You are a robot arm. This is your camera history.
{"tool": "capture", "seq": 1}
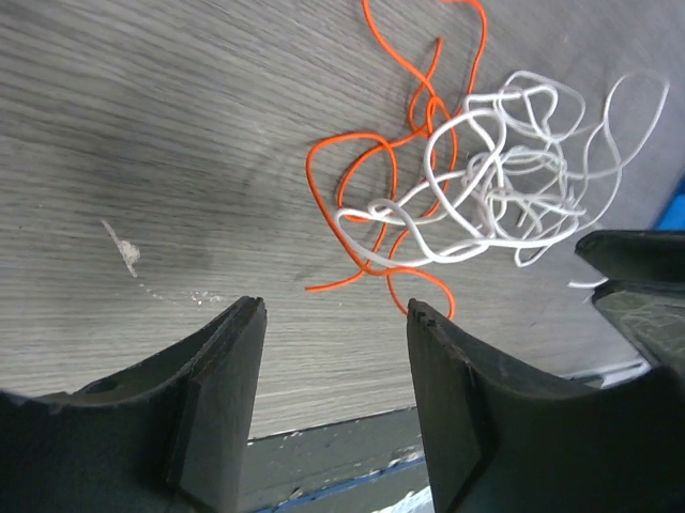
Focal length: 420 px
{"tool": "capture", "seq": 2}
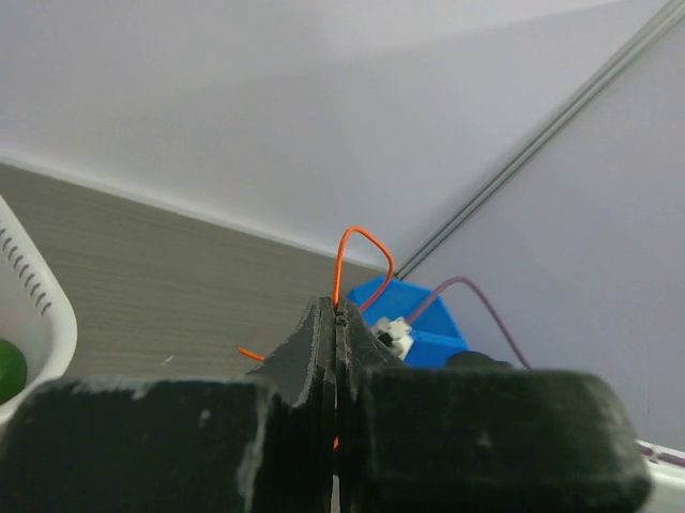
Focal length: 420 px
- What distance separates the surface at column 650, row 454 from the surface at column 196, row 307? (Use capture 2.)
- ~61.1 cm.
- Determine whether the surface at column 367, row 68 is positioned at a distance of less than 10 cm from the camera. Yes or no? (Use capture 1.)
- No.
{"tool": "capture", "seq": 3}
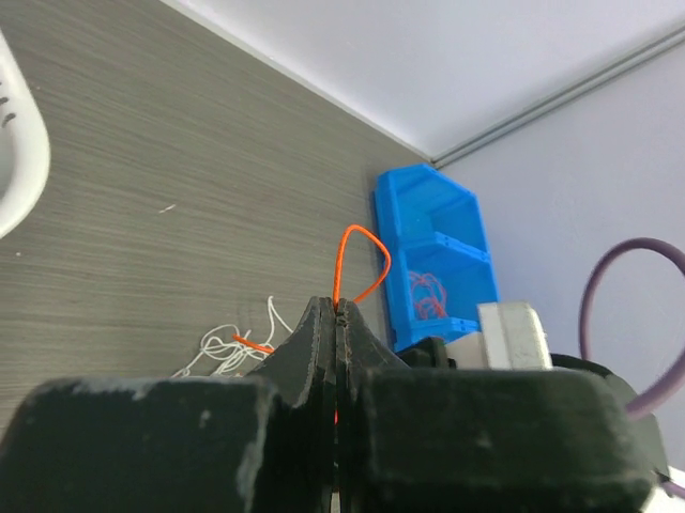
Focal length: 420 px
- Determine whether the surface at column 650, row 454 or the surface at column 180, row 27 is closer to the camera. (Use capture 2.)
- The surface at column 650, row 454.
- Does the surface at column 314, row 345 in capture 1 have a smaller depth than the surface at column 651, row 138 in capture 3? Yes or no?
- Yes.
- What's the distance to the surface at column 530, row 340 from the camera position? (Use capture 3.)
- ~18.5 cm.
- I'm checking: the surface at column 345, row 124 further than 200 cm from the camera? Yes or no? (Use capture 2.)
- No.
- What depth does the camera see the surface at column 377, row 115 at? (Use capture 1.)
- ~17.6 cm.
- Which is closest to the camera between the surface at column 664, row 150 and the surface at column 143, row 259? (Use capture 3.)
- The surface at column 143, row 259.
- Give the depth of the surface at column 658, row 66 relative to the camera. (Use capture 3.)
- ~80.5 cm.
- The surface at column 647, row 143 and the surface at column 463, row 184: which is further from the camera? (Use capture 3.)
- The surface at column 463, row 184.
